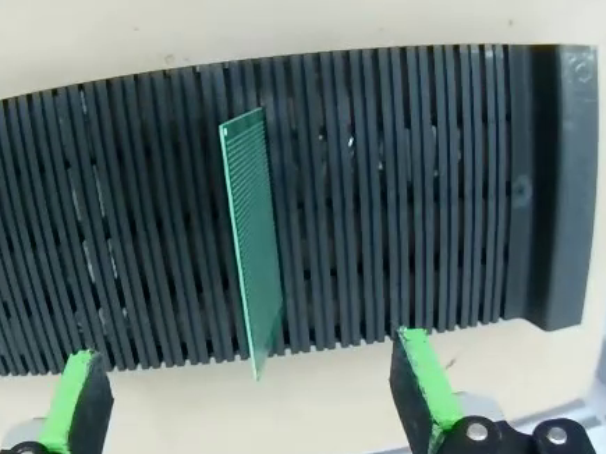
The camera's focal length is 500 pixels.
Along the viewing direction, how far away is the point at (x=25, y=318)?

282 mm.

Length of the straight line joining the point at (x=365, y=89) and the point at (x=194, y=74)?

92 mm.

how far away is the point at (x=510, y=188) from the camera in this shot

289 mm.

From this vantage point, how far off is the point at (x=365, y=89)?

266 mm.

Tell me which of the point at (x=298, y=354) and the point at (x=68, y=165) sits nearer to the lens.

The point at (x=68, y=165).

